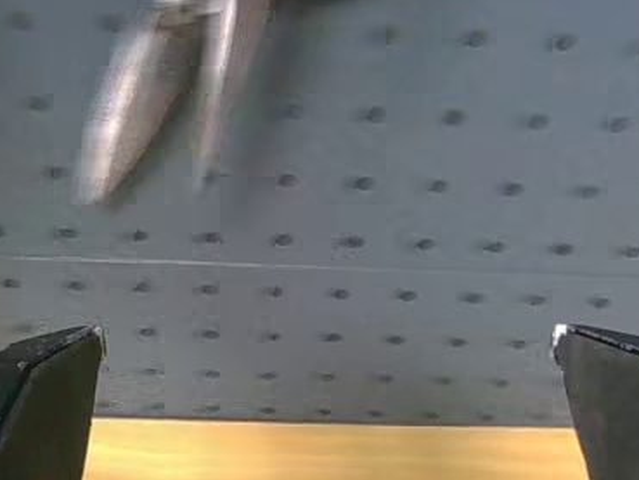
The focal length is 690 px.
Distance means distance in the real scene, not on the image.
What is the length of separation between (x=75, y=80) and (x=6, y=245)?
3.22 inches

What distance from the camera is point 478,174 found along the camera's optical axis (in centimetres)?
23.6

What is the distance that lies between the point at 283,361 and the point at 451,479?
95mm

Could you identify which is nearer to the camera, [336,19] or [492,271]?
[336,19]

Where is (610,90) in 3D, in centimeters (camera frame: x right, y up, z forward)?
(8.8, 4.5, 21.7)

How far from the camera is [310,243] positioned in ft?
0.837

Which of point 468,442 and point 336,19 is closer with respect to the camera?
point 336,19

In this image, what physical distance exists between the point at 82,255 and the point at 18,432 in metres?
0.196

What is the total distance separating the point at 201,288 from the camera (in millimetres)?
270

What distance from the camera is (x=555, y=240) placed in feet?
0.844

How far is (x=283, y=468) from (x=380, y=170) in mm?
155

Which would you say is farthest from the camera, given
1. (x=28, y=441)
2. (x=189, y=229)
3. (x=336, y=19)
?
(x=189, y=229)

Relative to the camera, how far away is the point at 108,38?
0.196m

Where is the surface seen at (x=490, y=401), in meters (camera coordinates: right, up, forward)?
(0.080, -0.076, 0.321)

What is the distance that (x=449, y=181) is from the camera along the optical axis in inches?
9.37

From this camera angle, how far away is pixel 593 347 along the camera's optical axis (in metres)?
0.097

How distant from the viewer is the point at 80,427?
9.0 cm

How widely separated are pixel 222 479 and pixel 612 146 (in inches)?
8.38

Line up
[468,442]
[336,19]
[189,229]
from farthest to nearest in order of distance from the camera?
[468,442], [189,229], [336,19]

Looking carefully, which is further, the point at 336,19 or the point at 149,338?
the point at 149,338

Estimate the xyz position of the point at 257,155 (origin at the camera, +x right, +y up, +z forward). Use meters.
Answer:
(-0.021, 0.028, 0.228)

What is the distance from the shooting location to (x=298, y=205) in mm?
243

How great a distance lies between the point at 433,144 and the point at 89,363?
158 millimetres
